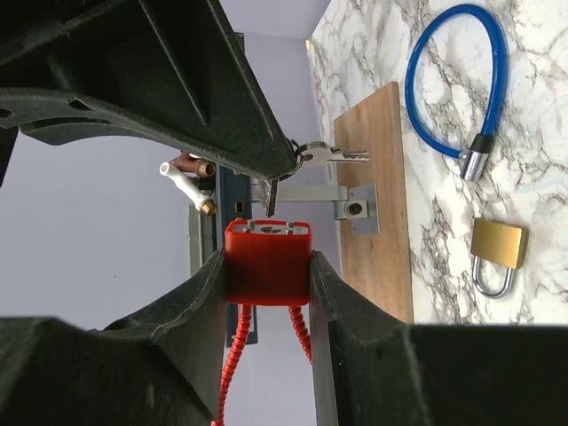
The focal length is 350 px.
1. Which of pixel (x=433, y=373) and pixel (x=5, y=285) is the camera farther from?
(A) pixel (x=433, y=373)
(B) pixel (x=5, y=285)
B
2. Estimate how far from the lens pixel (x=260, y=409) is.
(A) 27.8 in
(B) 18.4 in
A
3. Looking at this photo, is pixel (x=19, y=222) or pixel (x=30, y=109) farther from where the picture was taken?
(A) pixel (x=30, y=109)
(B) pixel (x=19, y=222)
B
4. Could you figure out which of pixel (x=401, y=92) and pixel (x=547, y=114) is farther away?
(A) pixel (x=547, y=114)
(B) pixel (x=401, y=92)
B
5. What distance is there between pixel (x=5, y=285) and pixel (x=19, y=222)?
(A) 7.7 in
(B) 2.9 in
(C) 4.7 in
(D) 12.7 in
C
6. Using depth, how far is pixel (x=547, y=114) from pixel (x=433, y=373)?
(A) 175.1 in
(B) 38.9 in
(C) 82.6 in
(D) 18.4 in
D
